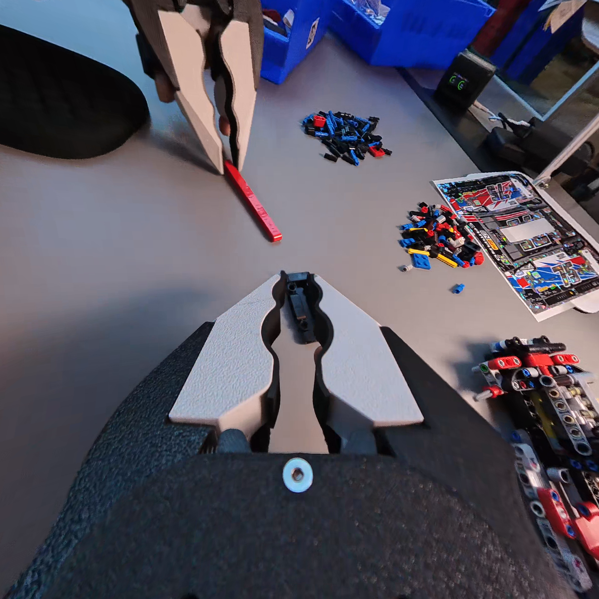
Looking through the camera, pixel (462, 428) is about 0.062 meters away.
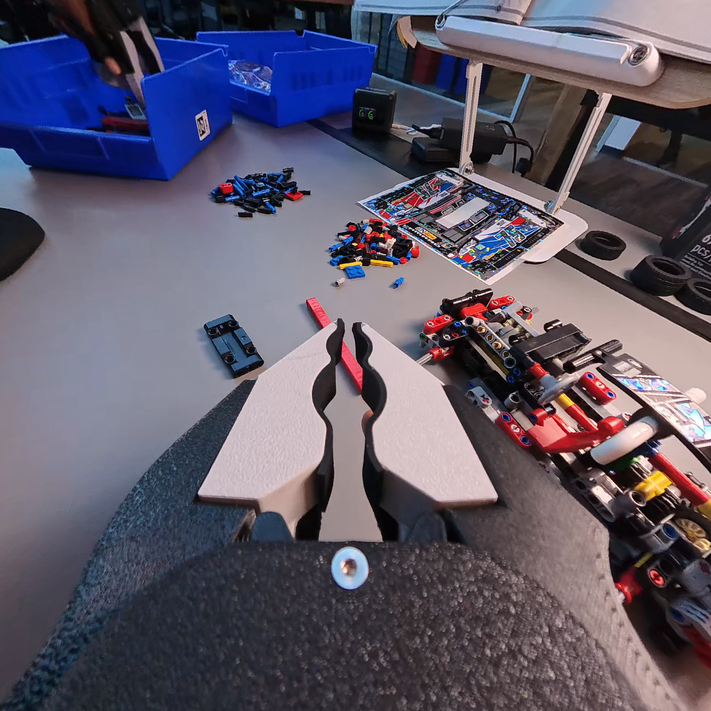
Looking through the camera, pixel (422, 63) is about 4.143 meters away.
